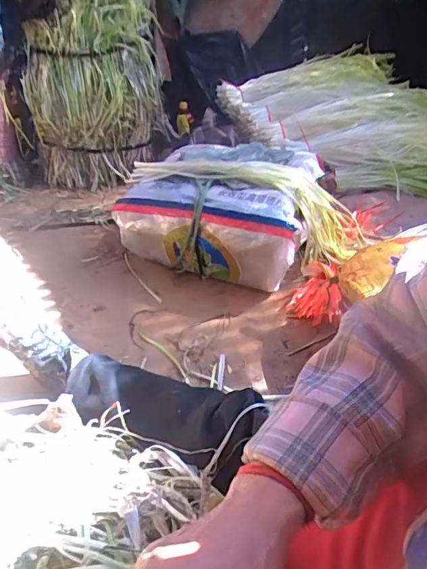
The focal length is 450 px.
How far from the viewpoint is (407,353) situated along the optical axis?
29.7 centimetres

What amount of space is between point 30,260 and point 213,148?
22.07 inches

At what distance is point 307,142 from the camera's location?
4.511 ft

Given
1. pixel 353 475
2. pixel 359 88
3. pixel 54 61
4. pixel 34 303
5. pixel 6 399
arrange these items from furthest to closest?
pixel 359 88 > pixel 54 61 > pixel 34 303 > pixel 6 399 > pixel 353 475

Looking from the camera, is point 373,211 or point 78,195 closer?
point 373,211

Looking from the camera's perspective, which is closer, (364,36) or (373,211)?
(373,211)

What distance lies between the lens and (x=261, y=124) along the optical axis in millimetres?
1523

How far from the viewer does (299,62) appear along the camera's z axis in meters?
1.785

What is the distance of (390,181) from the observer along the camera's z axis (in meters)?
1.333

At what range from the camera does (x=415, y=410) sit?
11.86 inches

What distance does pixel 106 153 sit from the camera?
151.4 cm

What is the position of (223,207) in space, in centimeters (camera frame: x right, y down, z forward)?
(2.0, -15.7, 91.5)

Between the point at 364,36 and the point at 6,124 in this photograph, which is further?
the point at 364,36

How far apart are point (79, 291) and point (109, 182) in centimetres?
64.9

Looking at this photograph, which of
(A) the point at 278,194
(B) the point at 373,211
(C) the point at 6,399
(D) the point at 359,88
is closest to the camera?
(C) the point at 6,399

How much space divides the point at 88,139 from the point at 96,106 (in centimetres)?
10.8

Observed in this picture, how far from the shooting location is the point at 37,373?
71.6 cm

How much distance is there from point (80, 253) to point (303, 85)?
3.645ft

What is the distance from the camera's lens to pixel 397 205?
126.9 cm

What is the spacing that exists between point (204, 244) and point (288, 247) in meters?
0.188

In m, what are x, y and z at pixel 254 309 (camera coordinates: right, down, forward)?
(0.088, 0.053, 0.970)

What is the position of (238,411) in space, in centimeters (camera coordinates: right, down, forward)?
(2.8, 14.2, 50.4)

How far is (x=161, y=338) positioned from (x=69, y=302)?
9.73 inches
